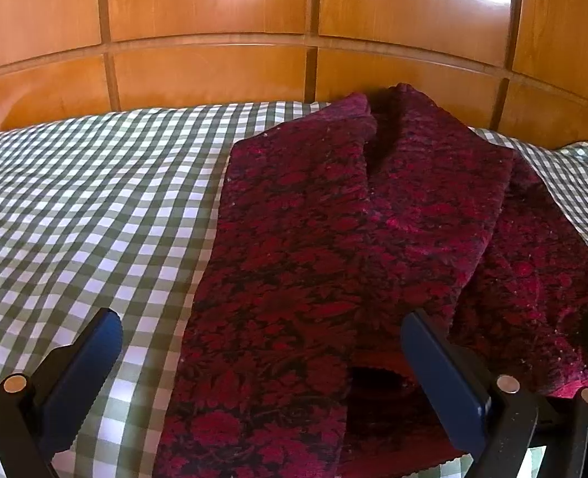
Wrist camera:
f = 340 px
- point (305, 23) depth estimate: 44.2cm.
- 3D dist point (373, 99) to point (305, 23): 16.7cm.
- lens-to-point (96, 124) distance: 49.9cm.
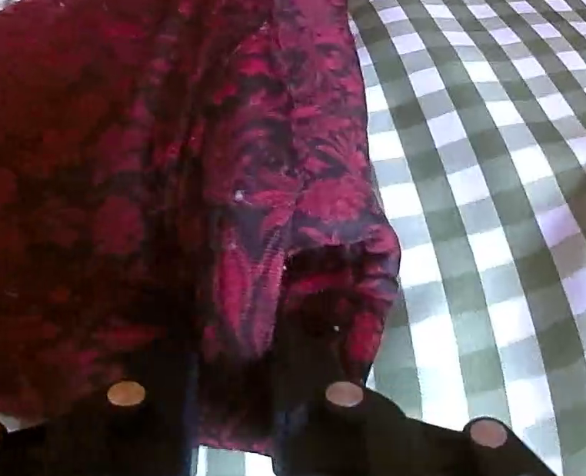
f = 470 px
- point (552, 284) depth estimate: 15.4cm.
- 3D dist point (437, 325) to point (552, 284): 4.6cm.
- lens-to-point (406, 167) distance: 19.8cm.
